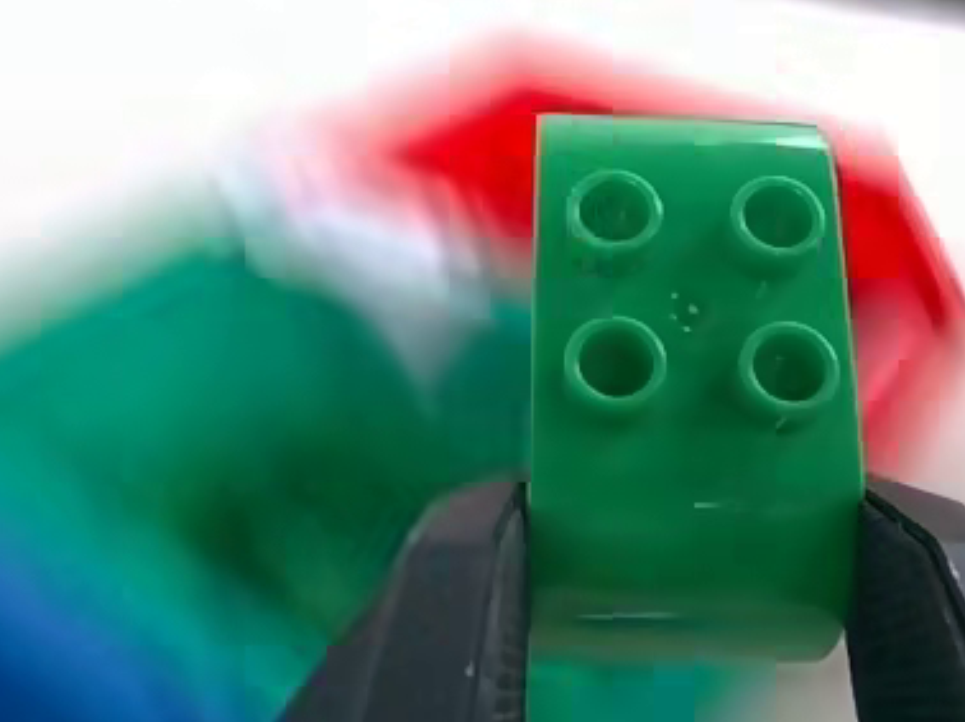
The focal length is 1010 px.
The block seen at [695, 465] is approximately 2.9 centimeters in width.
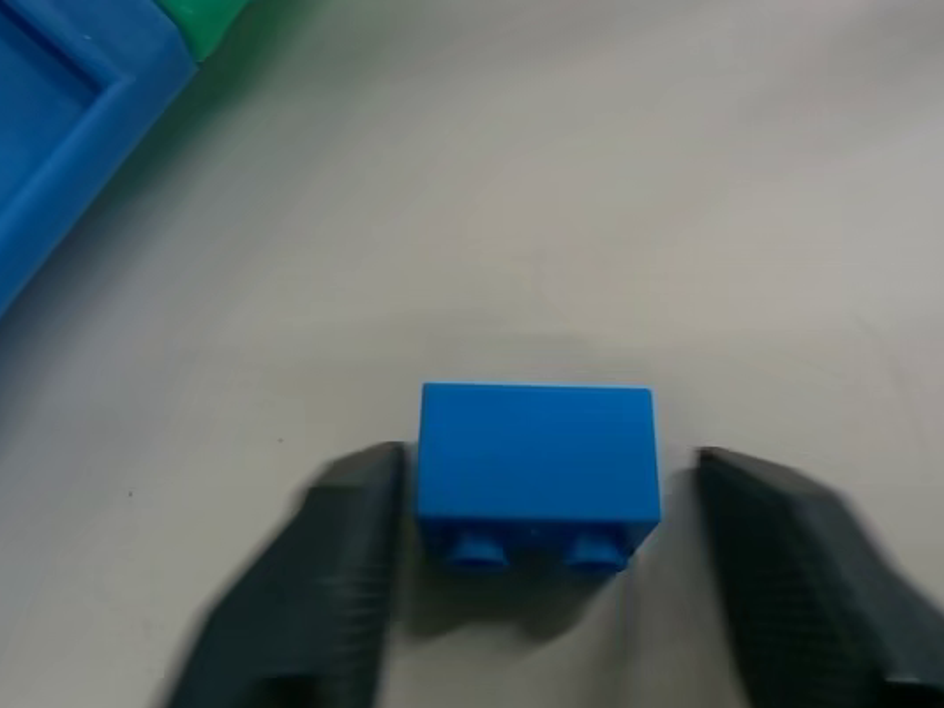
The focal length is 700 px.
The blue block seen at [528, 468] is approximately 2.9 centimeters in width.
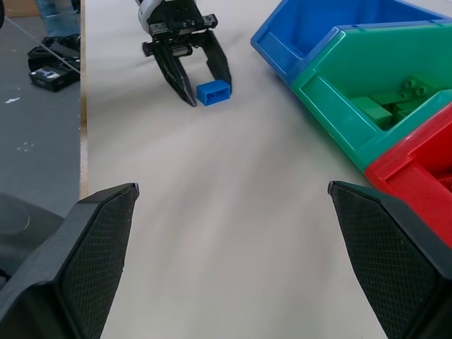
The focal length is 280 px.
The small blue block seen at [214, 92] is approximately 2.1 centimeters in width.
